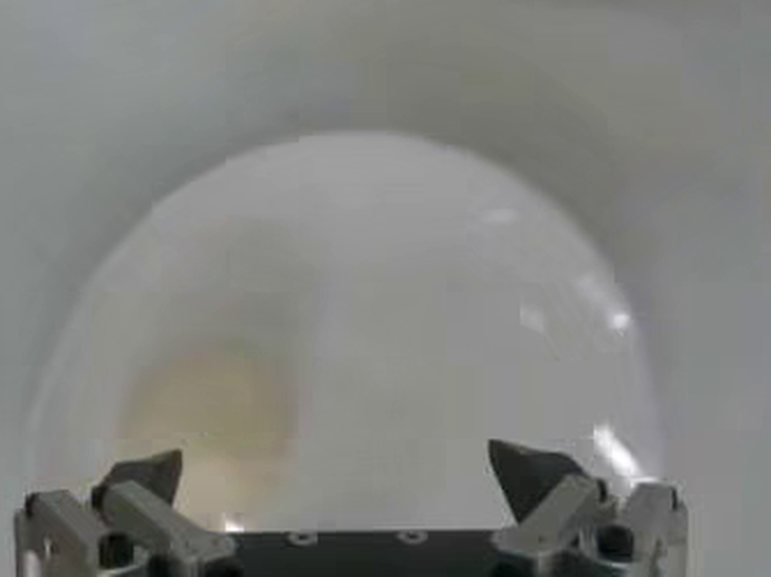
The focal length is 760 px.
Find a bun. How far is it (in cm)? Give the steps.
Location: (219, 414)
Edge pixels: (152, 375), (276, 482)
Size in the image = √((276 − 152)² + (482 − 375)²) = 164 px
Actual size ≈ 8.0 cm
Distance = focal length × actual size ÷ size in the image = 760 × 8.0 ÷ 164 = 37.1 cm
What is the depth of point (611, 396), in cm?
39.2
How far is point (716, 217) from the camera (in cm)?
42.6
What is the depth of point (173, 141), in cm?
36.2
